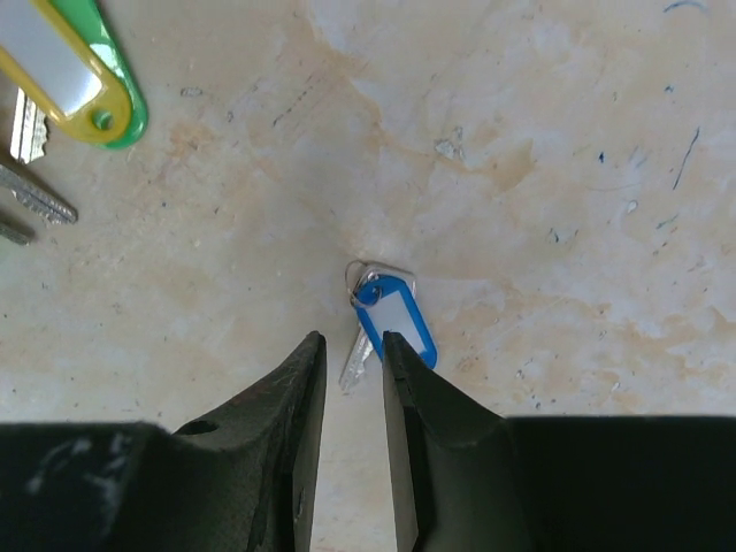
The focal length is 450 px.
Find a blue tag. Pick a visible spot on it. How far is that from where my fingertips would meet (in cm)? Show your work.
Where the fingertips would meet: at (356, 341), depth ≈ 14.9 cm
Blue tag: at (386, 307), depth ≈ 17.3 cm
Ahead = object depth − fingertip depth = 17.3 − 14.9 = 2.4 cm
Right of the fingertips ≈ 1.1 cm
Down from the fingertips ≈ -1.0 cm
Straight-line distance = √(ahead² + right² + down²) = √(2.4² + 1.1² + (-1.0)²) = 2.8 cm
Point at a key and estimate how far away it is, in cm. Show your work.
Pixel: (29, 138)
Edge pixels: (25, 164), (33, 102)
Span in pixels = √((33 − 25)² + (164 − 102)²) = 63 px
Real span ≈ 1.8 cm
Depth = focal length × real span / span in pixels = 450 × 1.8 / 63 = 12.9 cm
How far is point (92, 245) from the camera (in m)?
0.147
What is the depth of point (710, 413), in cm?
22.7
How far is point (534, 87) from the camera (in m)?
0.160
